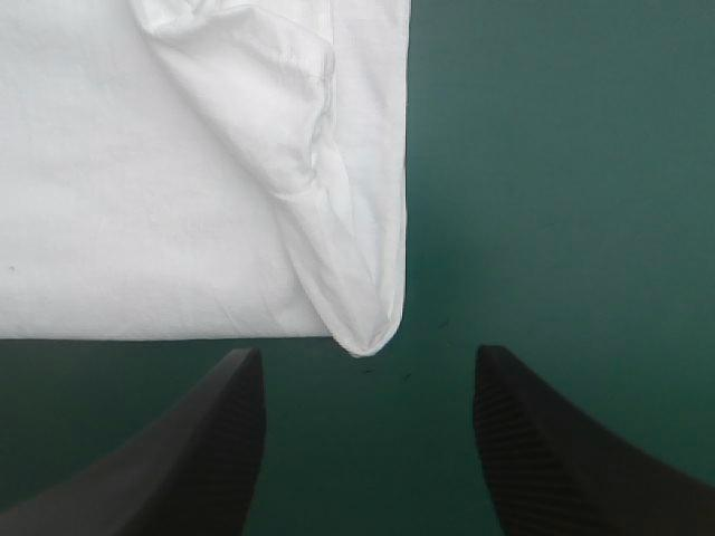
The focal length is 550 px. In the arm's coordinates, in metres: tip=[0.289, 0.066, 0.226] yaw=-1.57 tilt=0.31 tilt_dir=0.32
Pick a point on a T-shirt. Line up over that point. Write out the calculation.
T-shirt: pixel (358, 319)
Spot straight below the gripper: (388, 290)
Gap right in the picture ≈ -0.014 m
Gap up in the picture ≈ -0.015 m
Picture right, in the arm's axes = (cos(yaw), sin(yaw)) = (cos(-1.57), sin(-1.57)) = (0.001, -1.000)
Picture up, in the arm's axes = (-sin(yaw), cos(yaw)) = (1.000, 0.001)
Move = gap right × picture right + gap up × picture up = -0.014 × (0.001, -1.000) + (-0.015) × (1.000, 0.001) = (-0.015, 0.014) m
Goal = tip + move = (0.289, 0.066) + (-0.015, 0.014) = (0.274, 0.080) m
Distance to move = √((-0.015)² + 0.014²) = 0.021 m
Already lined up (within 0.02 m)? 0.021 ≥ 0.02, so no
